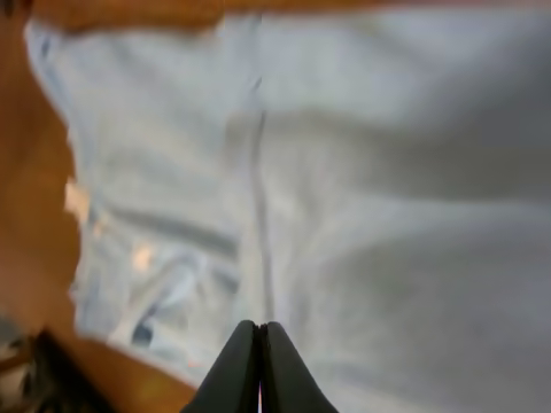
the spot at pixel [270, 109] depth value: 18 cm
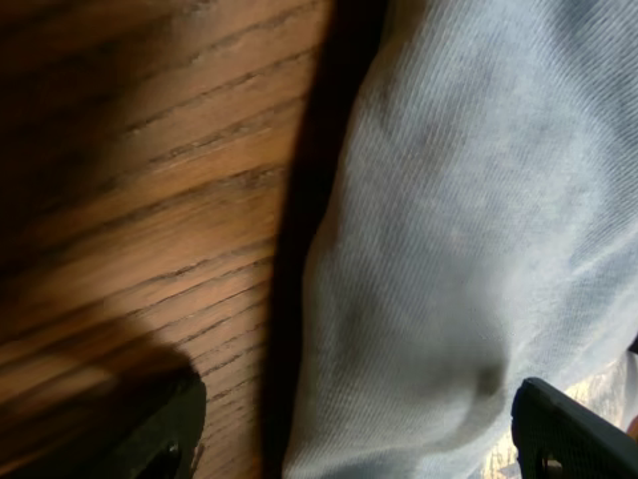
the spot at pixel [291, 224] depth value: 9 cm
